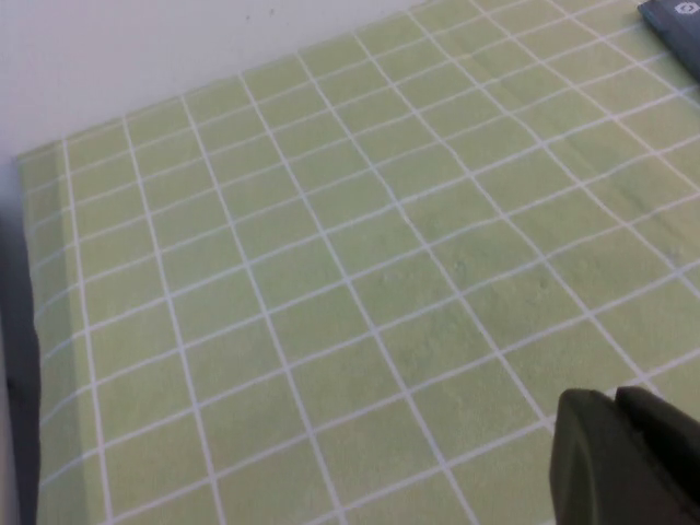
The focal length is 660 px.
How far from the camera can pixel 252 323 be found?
1.363ft

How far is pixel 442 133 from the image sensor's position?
1.684ft

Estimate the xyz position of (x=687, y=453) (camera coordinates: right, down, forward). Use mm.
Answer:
(45, 24, 88)

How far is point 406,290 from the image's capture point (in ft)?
1.34

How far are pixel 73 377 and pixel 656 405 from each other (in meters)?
0.38

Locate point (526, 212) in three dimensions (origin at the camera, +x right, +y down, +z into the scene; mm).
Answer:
(119, -39, 436)

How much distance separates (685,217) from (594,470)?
372mm

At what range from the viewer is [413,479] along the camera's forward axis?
12.82 inches

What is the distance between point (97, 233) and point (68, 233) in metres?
0.03

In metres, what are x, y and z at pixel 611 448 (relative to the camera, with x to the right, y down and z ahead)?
(0.035, 0.024, 0.089)

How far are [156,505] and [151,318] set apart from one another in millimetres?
132

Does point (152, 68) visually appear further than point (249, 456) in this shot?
Yes

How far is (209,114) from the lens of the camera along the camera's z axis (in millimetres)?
594

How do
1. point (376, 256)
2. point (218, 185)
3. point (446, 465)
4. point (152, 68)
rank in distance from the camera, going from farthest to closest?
point (152, 68)
point (218, 185)
point (376, 256)
point (446, 465)

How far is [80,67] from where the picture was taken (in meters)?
0.57

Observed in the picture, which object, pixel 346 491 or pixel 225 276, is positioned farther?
pixel 225 276

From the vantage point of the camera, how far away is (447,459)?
329 millimetres

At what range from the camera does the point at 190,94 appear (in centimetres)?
62.4

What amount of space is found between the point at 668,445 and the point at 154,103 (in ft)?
1.96

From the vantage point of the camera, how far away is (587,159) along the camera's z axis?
18.13 inches

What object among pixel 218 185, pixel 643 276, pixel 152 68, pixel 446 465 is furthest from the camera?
pixel 152 68

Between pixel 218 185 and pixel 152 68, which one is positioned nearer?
pixel 218 185

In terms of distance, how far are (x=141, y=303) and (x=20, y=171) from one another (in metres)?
0.23
